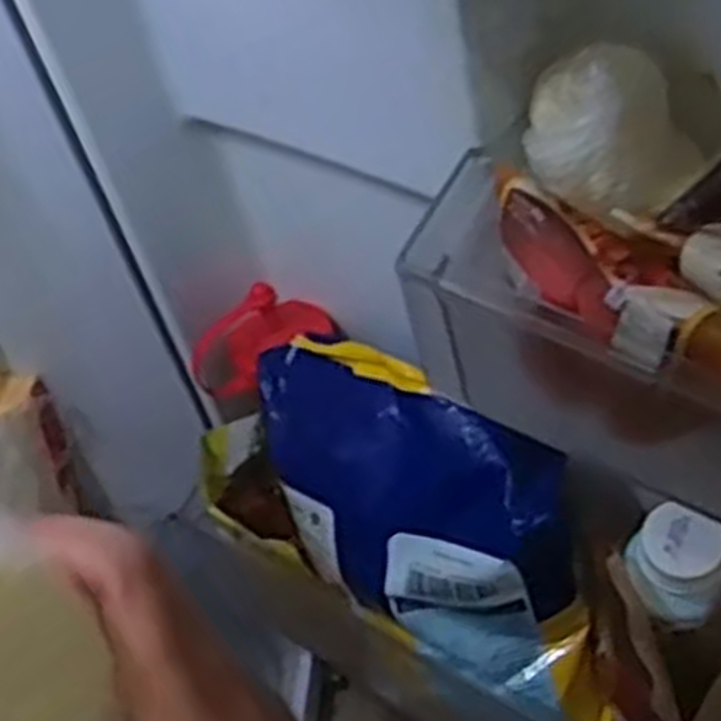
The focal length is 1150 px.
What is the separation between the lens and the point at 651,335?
11.97 inches

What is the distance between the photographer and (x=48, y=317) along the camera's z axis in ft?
2.385

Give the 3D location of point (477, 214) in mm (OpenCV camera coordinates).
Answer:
(37, -45, 361)

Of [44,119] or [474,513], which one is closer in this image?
[474,513]

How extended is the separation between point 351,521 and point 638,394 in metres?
0.296

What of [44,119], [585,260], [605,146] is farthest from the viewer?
[44,119]

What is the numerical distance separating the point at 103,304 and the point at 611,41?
1.413ft

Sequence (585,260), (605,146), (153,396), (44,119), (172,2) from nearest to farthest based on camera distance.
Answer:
(585,260), (605,146), (172,2), (44,119), (153,396)

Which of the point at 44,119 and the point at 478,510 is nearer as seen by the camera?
the point at 478,510

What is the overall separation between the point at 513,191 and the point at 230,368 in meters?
0.338

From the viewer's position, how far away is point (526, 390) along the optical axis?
1.147ft

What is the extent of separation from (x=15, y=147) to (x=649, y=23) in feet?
1.245

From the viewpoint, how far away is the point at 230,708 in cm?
32.4

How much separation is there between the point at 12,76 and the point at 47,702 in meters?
0.379

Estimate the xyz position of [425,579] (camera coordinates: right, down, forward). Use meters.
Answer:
(0.032, 0.109, 0.564)

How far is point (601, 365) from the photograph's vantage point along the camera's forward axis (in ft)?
1.039

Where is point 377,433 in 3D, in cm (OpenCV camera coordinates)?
(0.8, 3.6, 56.3)

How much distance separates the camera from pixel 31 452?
29.29 inches

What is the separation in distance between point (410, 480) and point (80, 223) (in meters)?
0.250

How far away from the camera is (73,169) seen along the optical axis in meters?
0.637

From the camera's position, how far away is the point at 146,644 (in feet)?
1.051

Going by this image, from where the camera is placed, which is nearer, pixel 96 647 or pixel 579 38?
pixel 96 647

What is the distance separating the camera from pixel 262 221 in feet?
2.077
